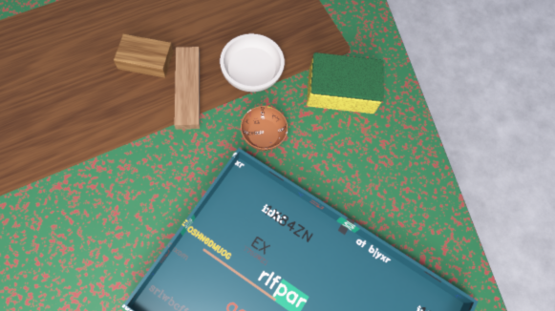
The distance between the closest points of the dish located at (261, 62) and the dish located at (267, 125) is 0.9 inches.
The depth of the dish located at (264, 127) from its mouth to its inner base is 0.7 inches.
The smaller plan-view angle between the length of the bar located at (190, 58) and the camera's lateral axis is 86 degrees.
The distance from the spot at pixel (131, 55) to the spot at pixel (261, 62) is 6.4 inches.
